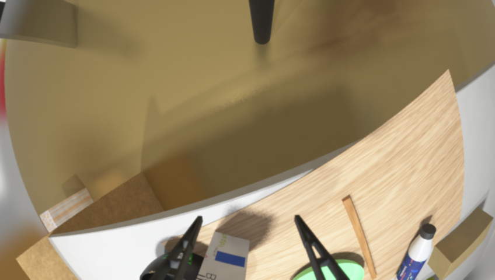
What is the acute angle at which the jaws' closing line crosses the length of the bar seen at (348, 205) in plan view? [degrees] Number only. 58
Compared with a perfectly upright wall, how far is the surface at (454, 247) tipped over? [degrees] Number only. 0
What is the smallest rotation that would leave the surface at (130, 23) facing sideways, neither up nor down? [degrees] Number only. 90
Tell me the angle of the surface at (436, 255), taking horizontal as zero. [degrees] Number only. 90
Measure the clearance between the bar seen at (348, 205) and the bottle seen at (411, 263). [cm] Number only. 5.3
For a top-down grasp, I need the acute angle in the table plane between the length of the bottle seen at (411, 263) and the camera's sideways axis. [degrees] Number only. 83
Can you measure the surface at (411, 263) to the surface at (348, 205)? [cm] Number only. 21.7
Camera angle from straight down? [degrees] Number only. 12
